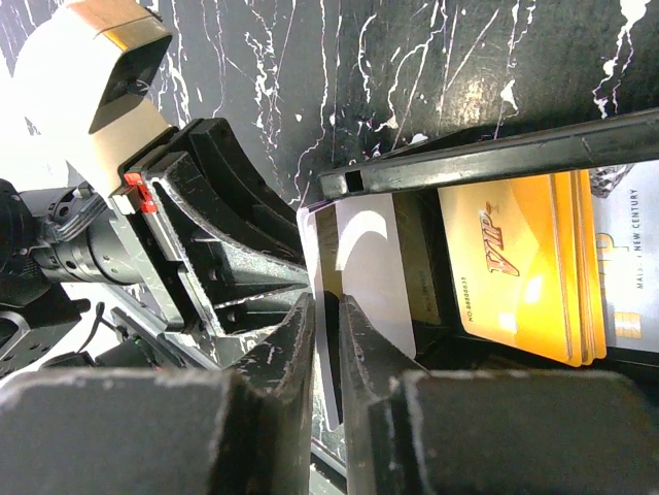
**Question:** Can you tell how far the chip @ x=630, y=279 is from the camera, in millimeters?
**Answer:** around 156 mm

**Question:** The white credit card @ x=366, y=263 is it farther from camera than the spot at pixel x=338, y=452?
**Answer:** no

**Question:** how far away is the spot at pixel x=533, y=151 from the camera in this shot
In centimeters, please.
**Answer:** around 10.7 cm

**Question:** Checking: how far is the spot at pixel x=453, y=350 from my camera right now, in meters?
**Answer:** around 0.205 m

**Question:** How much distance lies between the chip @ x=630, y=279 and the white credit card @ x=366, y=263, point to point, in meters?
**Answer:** around 0.104 m

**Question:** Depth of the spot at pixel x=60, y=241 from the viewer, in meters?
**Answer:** around 0.202 m

